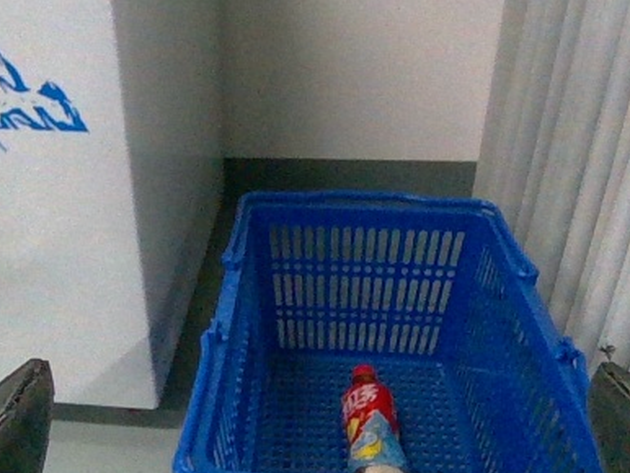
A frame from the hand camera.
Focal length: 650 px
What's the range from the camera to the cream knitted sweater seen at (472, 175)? No cream knitted sweater visible
Find the depth of the drink seen at (374, 424). About 74.3cm
how far behind point (377, 402), depth-wise, is point (284, 346)? About 12.2cm
For this image, is point (578, 322) less than 190cm away from the camera? Answer yes or no. Yes
